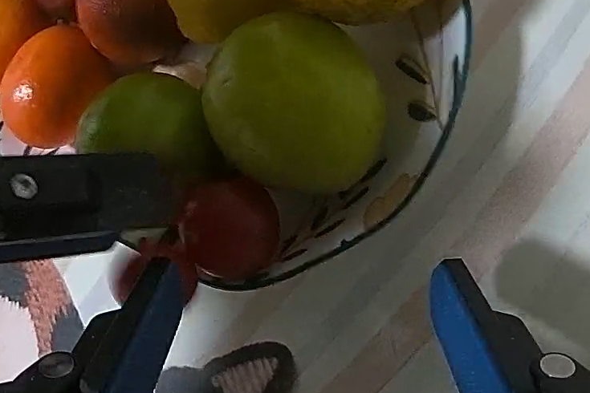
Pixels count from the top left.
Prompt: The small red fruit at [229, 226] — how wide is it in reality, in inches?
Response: 1.2 inches.

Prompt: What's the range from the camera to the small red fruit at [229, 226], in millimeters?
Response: 142 millimeters.

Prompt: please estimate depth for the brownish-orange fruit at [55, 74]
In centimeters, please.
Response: 20.6 centimeters.

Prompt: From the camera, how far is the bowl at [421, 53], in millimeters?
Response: 165 millimeters.

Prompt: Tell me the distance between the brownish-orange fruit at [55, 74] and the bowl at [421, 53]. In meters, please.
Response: 0.159 meters.

